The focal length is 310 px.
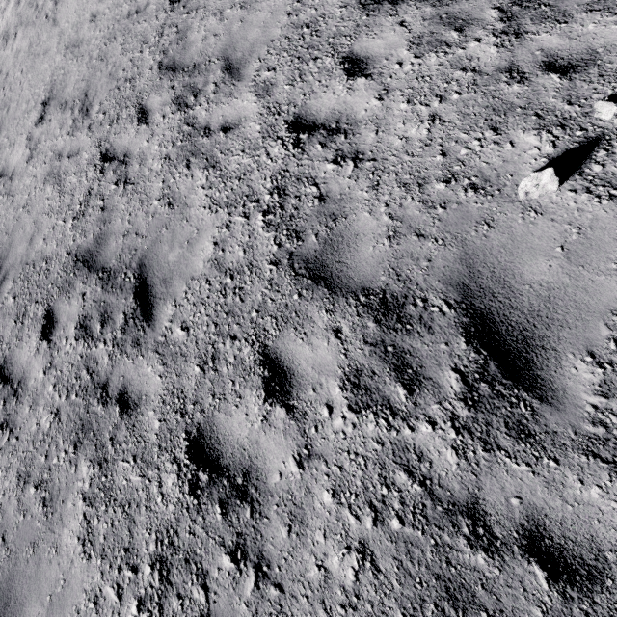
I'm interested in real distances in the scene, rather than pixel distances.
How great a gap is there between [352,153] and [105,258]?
13.2ft

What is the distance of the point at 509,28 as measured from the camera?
333 cm

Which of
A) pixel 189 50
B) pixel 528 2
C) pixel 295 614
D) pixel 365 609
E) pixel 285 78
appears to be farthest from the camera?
pixel 189 50

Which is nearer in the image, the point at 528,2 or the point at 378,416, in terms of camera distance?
the point at 378,416

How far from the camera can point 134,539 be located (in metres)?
3.01

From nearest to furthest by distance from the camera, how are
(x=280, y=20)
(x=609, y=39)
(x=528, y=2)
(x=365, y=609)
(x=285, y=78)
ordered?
(x=365, y=609)
(x=609, y=39)
(x=528, y=2)
(x=285, y=78)
(x=280, y=20)

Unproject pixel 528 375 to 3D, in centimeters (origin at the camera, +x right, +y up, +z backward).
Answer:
(162, -49, -228)

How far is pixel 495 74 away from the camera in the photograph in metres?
3.23

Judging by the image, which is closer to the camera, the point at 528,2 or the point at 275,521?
the point at 275,521

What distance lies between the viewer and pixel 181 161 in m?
4.91

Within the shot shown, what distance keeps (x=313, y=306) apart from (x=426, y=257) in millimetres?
1172

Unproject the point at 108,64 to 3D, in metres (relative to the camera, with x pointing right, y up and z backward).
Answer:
(-4.63, 5.66, -7.14)

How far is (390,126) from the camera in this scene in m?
3.54

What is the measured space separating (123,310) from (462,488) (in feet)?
14.3

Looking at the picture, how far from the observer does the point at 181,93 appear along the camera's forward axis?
217 inches

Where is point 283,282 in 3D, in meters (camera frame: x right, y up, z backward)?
(-0.27, 0.28, -3.39)

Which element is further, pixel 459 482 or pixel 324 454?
pixel 324 454

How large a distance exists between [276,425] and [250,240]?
2186 millimetres

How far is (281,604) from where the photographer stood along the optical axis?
2.36m

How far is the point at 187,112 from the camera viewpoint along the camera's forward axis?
5.27 metres

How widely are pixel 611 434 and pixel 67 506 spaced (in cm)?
510

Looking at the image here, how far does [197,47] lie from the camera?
19.1ft

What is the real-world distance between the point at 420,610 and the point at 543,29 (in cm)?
528
